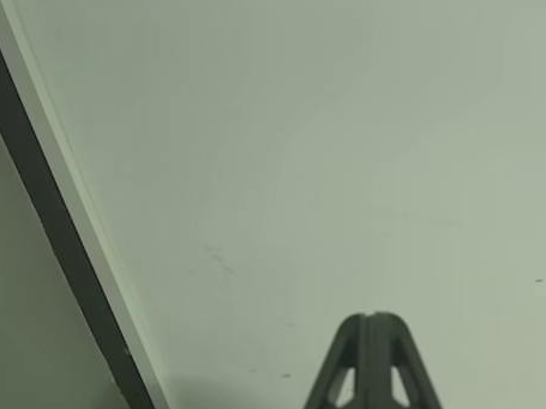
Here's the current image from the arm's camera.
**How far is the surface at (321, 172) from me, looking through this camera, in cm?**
60 cm or so.

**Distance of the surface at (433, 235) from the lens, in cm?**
I'd say 58 cm.

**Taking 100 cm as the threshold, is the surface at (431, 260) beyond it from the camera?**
no

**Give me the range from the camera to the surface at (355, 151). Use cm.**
I'd say 59 cm.

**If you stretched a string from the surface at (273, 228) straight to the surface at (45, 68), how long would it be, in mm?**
Around 270 mm, point to point.

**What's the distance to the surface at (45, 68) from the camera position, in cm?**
The surface at (45, 68) sits about 64 cm away.

